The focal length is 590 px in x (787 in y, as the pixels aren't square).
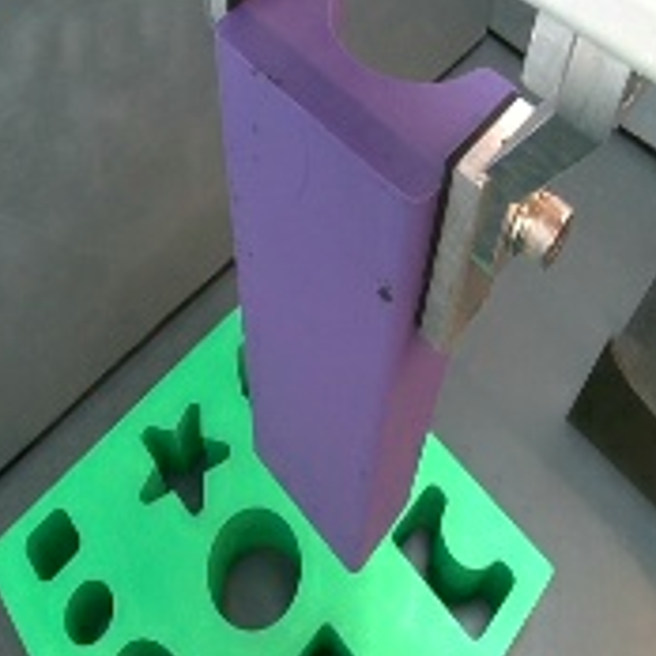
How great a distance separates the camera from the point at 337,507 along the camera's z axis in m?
0.212

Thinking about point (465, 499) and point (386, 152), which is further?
point (465, 499)

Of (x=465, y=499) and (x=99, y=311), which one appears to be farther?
(x=99, y=311)

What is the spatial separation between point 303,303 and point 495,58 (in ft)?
1.680

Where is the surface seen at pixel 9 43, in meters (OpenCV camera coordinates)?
(-0.209, -0.140, 0.377)

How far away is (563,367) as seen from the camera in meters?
0.445

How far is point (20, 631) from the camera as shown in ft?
1.012

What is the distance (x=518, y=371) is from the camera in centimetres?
44.2

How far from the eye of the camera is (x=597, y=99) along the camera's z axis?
9.0 centimetres

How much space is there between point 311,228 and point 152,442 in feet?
0.867

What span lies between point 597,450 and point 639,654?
0.102 metres

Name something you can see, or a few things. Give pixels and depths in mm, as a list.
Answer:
- tall purple column (329, 258): 141 mm

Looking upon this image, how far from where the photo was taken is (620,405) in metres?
0.381

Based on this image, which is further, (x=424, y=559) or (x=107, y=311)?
(x=107, y=311)

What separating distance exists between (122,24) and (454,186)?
1.227ft

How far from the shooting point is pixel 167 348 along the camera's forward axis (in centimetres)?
44.5

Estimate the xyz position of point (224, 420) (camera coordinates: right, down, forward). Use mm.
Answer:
(-65, 43, 366)

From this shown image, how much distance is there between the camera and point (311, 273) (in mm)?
150
